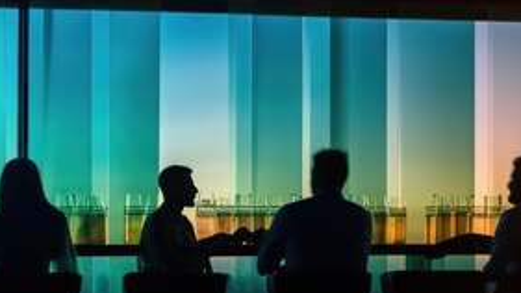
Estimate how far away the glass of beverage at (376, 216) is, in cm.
620.3
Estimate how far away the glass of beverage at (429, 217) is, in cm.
630.1
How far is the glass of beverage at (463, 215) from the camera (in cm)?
627.3
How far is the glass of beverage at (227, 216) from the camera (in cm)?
616.4
